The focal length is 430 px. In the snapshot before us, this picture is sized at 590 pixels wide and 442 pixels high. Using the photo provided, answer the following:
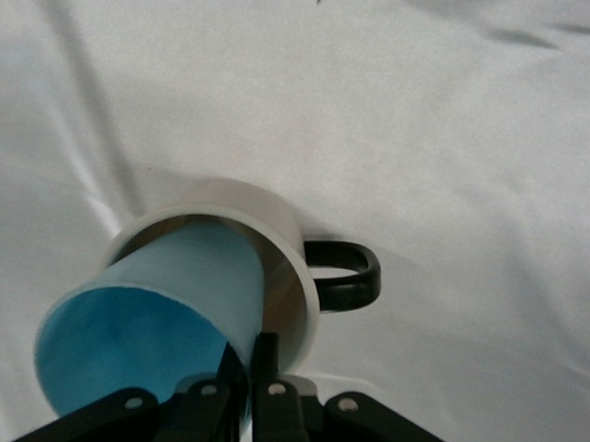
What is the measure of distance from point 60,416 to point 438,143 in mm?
218

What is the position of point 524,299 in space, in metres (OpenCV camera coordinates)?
(0.140, 0.048, 0.265)

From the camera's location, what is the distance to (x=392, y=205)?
0.251 m

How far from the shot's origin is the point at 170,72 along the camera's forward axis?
9.14 inches

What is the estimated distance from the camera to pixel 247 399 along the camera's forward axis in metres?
0.140

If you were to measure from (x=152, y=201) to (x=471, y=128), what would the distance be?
18.7 centimetres

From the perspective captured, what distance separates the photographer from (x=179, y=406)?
10.9cm

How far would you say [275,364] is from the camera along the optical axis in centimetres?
13.9

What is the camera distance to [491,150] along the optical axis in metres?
0.243

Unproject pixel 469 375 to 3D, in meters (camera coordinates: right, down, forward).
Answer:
(0.111, 0.098, 0.278)

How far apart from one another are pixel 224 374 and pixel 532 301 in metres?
0.213

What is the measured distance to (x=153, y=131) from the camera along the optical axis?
0.787 ft

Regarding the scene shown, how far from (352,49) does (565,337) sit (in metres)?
0.219

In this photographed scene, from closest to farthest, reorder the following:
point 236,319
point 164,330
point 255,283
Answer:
1. point 236,319
2. point 255,283
3. point 164,330

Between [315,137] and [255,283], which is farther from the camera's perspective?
[315,137]

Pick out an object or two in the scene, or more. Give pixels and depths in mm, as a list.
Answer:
- blue cup (161, 309): 205 mm
- mug (279, 224): 215 mm

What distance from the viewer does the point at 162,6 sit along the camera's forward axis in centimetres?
22.4
